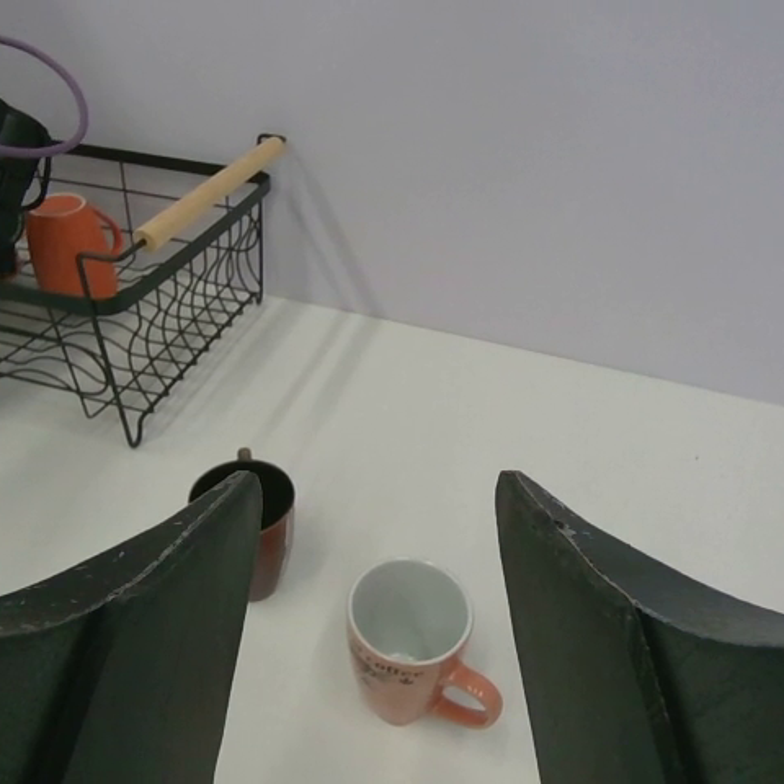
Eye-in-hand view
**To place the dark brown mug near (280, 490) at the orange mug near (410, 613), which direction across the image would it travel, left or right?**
Right.

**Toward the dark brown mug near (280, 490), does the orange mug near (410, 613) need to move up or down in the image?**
Up.

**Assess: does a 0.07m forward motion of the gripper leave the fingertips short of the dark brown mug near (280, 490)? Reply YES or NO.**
YES.

